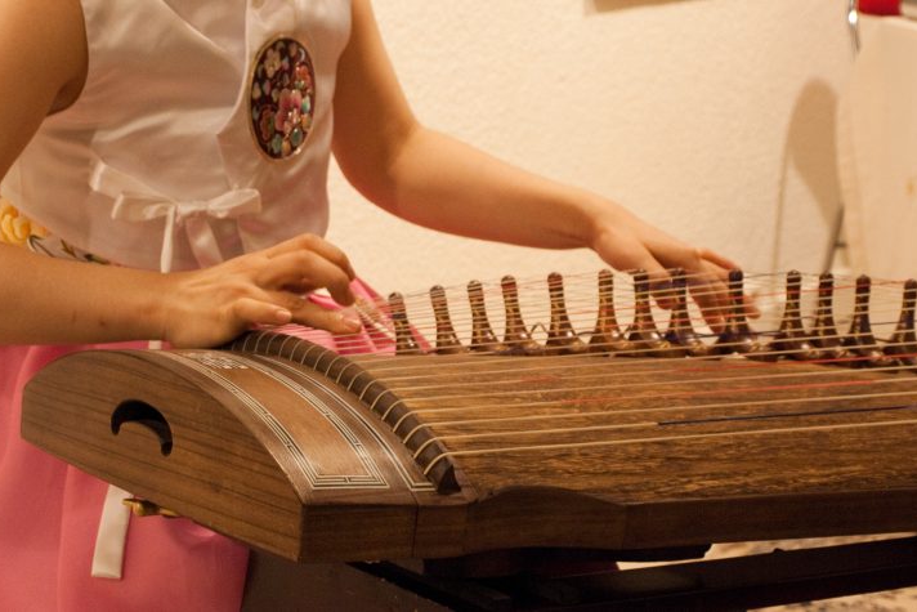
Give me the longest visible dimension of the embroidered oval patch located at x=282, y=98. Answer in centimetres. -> It measures roughly 10 centimetres.
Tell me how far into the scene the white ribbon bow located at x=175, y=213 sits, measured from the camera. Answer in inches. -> I'd say 72 inches.
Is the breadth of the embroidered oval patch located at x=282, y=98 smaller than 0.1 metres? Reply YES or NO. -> YES
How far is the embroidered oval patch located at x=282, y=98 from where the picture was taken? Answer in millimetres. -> Approximately 1872 millimetres.
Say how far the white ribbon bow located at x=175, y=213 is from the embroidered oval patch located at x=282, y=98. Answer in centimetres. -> 13 centimetres
